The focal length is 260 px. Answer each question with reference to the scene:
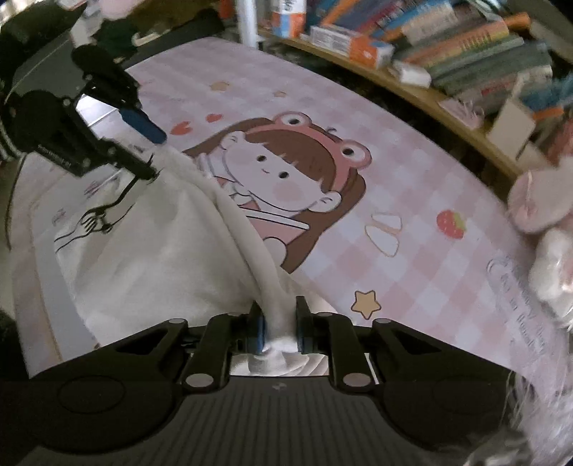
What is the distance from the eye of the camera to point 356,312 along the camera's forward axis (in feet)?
0.678

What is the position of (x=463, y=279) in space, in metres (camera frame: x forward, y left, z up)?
(0.214, -0.183, -0.040)

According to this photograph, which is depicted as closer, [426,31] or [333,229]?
[333,229]

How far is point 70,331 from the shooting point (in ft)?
0.644

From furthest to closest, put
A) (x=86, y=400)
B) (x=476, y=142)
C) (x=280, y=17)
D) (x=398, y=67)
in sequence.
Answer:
(x=280, y=17) → (x=398, y=67) → (x=476, y=142) → (x=86, y=400)

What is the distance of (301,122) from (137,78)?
0.427 meters

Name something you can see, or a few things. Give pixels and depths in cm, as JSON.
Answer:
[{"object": "white garment", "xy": [150, 251], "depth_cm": 17.7}]

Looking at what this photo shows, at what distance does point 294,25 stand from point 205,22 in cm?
32.7

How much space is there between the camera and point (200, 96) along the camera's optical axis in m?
0.384

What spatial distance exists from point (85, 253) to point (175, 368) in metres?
0.178

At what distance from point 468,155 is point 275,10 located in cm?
45.3

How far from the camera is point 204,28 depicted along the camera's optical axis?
0.565 metres

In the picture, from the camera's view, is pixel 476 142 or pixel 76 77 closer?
pixel 76 77

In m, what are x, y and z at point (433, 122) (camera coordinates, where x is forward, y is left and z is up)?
(0.386, -0.278, 0.206)

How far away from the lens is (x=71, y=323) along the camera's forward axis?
20.0 cm

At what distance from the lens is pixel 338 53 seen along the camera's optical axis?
1.258ft

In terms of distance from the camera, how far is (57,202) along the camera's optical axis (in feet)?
0.931

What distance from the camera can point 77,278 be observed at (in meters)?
0.171
